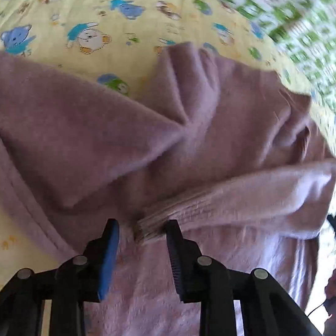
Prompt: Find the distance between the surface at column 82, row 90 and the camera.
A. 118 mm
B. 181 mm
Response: A.

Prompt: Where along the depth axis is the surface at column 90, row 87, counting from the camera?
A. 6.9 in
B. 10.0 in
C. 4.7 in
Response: C.

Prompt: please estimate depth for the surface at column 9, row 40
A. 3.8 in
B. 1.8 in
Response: A.

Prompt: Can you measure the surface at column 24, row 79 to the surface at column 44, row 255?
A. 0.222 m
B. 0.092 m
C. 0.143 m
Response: C.

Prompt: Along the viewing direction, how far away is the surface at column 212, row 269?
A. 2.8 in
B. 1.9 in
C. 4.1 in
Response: A.

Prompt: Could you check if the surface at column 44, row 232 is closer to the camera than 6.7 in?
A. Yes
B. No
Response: A.

